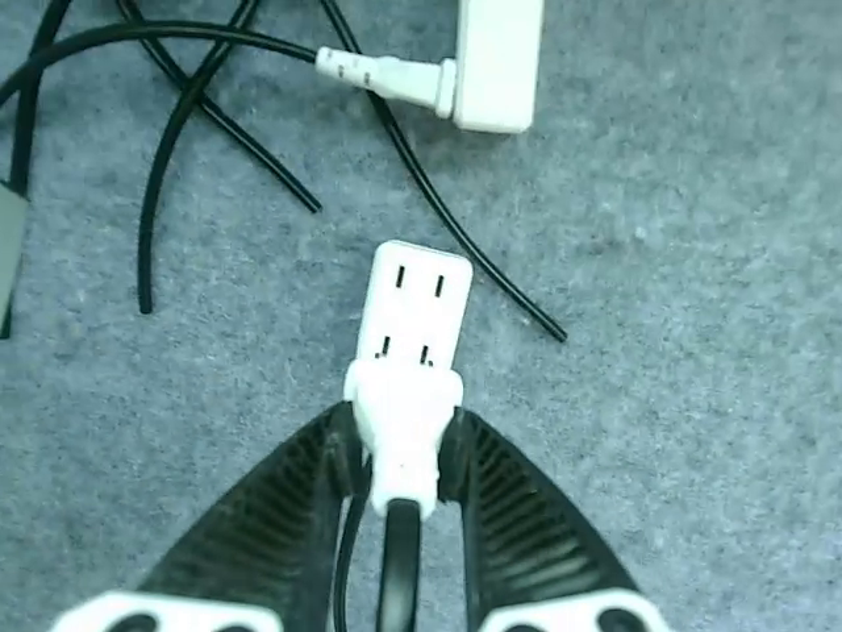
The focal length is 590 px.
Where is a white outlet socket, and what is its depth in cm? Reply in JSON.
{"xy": [417, 307], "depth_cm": 17.2}
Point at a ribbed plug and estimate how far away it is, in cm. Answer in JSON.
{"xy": [388, 79], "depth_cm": 15.9}
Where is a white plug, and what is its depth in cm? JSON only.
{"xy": [404, 402], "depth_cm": 12.4}
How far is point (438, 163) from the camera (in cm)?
18.6
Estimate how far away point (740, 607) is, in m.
0.21
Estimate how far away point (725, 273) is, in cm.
18.8
